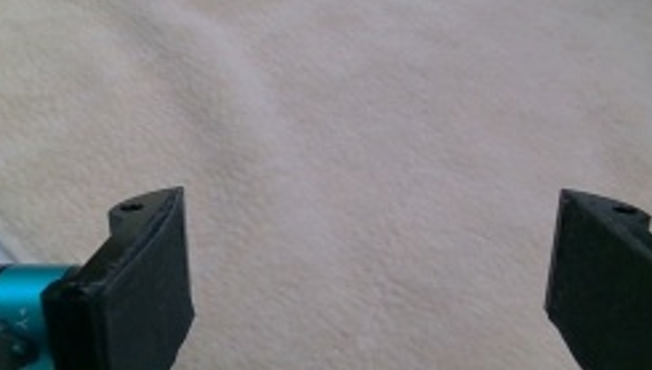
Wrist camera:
From where the picture was taken, the towel @ <389, 81> is about 0.241 m away.
Along the camera's viewing axis, the spot at <19, 200> is 0.187 m out.
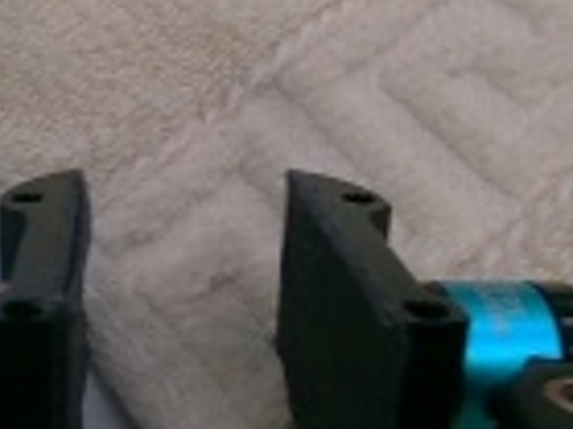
From where the picture was taken, the spot at <298, 6> is about 0.136 m away.
Along the camera's viewing axis, the spot at <467, 6> is 0.144 m out.
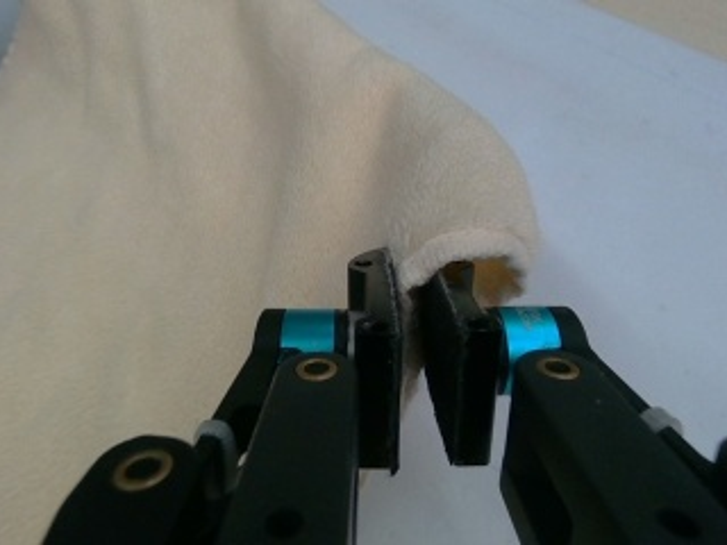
From where the picture was taken, the towel @ <155, 248> is about 0.219 m away.
Along the camera's viewing axis, the spot at <44, 26> is 0.282 m out.
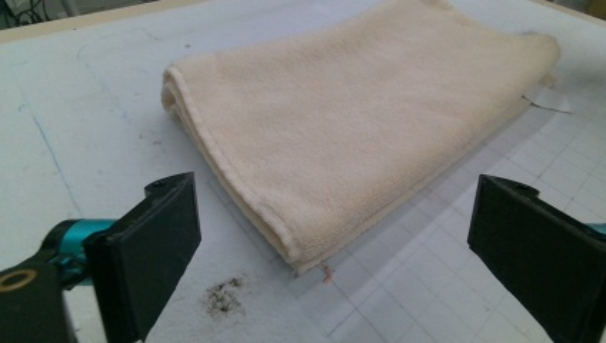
From where the picture was taken, the towel @ <358, 122> is about 0.220 m away.
Along the camera's viewing axis, the spot at <428, 132> is 0.215 m out.
